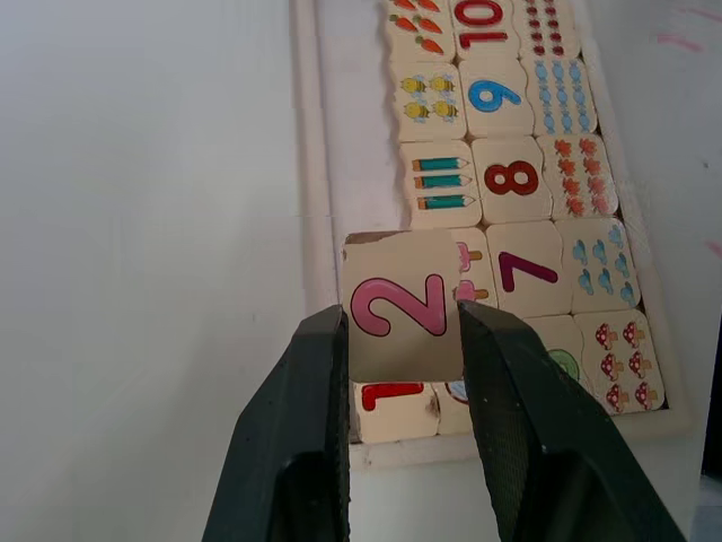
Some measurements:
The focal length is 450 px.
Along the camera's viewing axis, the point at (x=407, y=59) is 0.18m out.
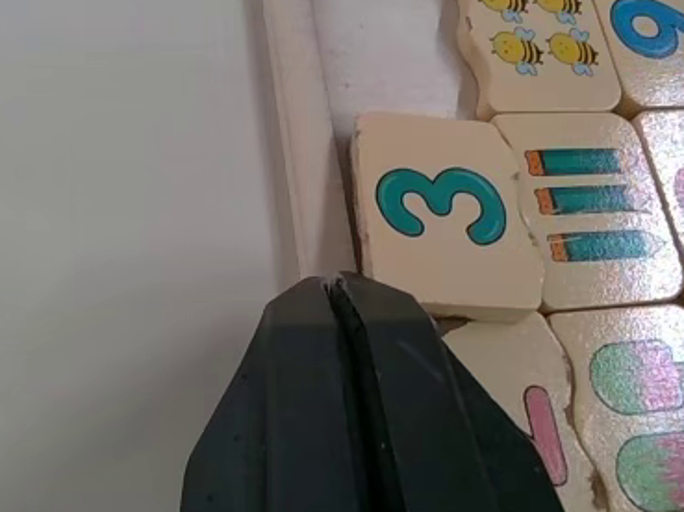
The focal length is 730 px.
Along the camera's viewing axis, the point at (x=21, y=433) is 0.10m out.
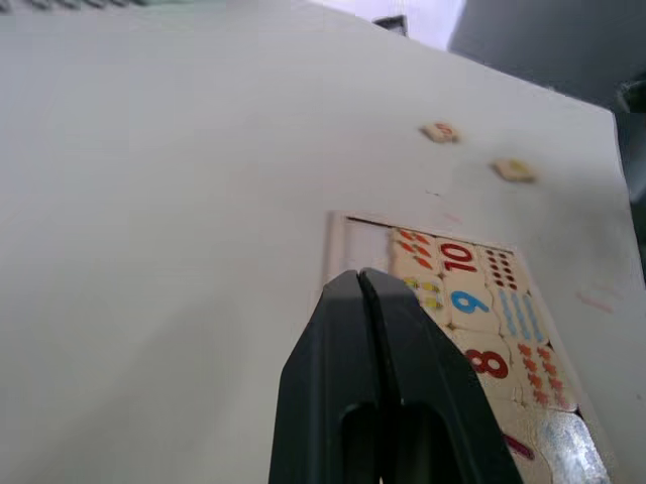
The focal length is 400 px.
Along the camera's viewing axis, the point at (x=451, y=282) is 0.22m out.
